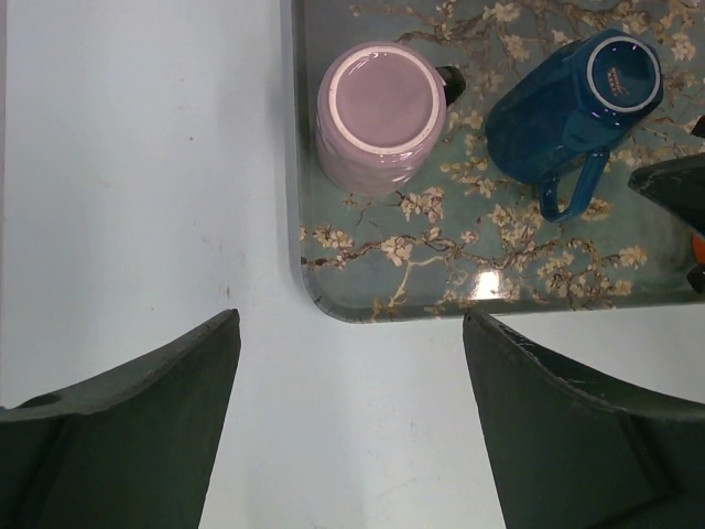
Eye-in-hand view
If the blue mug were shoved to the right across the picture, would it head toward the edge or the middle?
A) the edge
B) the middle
A
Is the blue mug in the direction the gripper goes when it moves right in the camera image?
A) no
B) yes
B
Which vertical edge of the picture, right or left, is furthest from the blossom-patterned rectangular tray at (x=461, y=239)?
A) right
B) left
B
